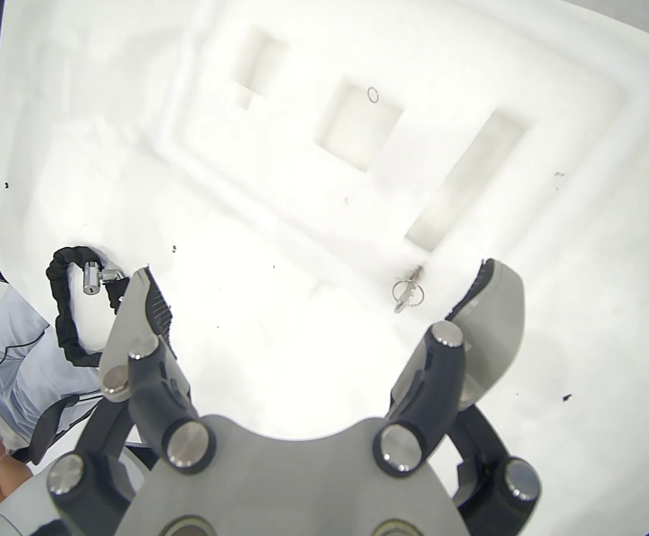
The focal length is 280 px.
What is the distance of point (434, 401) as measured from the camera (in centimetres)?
7.1

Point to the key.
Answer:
[409, 295]

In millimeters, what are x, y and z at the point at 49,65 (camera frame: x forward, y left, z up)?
(320, 377, 278)

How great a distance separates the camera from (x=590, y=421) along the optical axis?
222 millimetres

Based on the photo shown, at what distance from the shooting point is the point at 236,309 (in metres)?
0.313

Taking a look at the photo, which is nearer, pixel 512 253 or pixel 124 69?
pixel 512 253

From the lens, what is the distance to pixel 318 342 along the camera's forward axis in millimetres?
288

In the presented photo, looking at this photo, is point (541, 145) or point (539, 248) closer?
point (541, 145)

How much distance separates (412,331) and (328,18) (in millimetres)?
248

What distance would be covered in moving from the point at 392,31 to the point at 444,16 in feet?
0.101

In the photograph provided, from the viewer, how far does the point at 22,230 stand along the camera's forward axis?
434 mm

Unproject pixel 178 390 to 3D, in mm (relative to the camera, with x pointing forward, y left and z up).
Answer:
(75, 40, -34)

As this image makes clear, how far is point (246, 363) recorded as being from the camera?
1.079 feet

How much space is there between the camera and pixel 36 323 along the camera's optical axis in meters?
0.637

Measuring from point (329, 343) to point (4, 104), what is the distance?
2.085ft

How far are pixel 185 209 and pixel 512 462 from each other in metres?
0.328

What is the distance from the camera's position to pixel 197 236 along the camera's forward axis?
30.6 centimetres

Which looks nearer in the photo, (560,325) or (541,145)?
(541,145)
